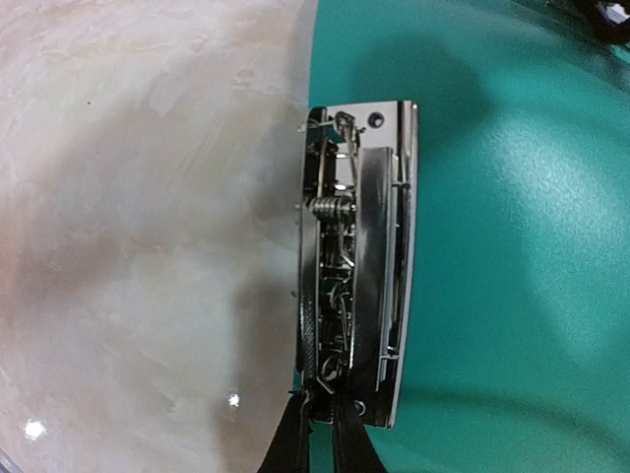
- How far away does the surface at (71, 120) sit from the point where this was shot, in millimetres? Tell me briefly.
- I'd say 112 mm.
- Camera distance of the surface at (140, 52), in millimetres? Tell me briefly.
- Estimated at 114 mm.
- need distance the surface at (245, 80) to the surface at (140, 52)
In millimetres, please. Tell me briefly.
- Estimated: 53 mm.
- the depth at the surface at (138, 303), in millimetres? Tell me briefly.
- About 105 mm from the camera.
